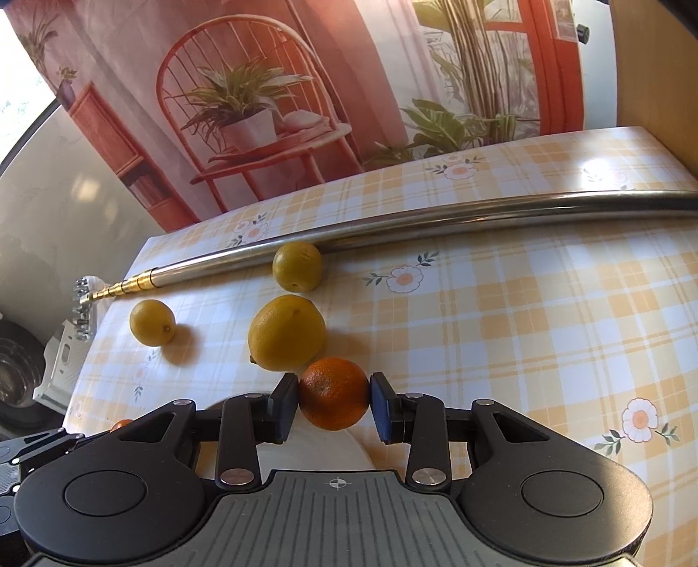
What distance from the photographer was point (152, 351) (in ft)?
1.180

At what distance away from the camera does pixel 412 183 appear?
1.154ft

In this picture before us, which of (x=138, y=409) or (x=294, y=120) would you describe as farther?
(x=294, y=120)

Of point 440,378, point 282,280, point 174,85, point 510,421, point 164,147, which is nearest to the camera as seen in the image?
point 510,421

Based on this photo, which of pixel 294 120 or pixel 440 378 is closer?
pixel 440 378

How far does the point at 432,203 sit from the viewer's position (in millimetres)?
316

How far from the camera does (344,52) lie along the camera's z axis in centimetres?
47.5

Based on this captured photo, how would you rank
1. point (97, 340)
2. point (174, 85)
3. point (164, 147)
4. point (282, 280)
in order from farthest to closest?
point (164, 147) → point (174, 85) → point (97, 340) → point (282, 280)

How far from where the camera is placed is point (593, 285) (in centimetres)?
19.3

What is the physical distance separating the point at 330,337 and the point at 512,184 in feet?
0.801

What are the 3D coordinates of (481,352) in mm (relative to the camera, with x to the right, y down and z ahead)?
(102, 33, 209)

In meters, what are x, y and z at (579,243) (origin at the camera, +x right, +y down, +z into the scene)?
(0.208, -0.052, 0.216)

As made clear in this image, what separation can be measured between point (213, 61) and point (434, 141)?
0.499 metres

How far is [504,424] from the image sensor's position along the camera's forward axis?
0.257 feet

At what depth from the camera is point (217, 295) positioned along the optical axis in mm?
366

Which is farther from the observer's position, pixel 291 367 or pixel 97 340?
pixel 97 340

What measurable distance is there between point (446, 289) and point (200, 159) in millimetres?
758

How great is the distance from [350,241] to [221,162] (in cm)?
61.8

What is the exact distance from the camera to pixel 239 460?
2.45 inches

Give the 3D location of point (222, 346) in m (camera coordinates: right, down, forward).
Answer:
(-0.112, 0.042, 0.314)

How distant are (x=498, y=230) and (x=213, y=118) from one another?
0.677 meters

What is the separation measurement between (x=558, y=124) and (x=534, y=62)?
13.6 cm

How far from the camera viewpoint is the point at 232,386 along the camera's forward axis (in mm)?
280
